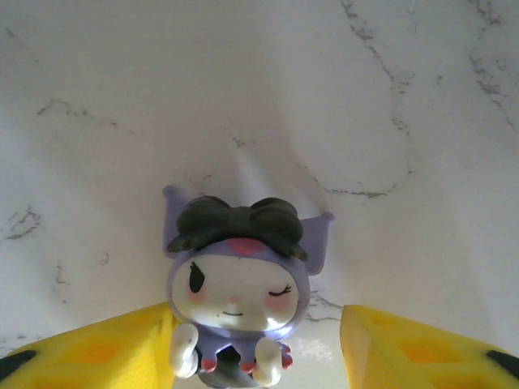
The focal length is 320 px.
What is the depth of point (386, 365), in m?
0.061
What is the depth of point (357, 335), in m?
0.079
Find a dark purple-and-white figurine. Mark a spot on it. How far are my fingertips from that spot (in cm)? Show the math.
Where the fingertips would meet: pixel (261, 320), depth ≈ 9.3 cm
Dark purple-and-white figurine: pixel (246, 259), depth ≈ 6.9 cm
Forward = object depth - fingertip depth = 6.9 - 9.3 = -2.4 cm
Right of the fingertips ≈ -0.3 cm
Down from the fingertips ≈ -2.3 cm
Total distance = √(forward² + right² + down²) = √((-2.4)² + (-0.3)² + (-2.3)²) = 3.3 cm
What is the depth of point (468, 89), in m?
0.093
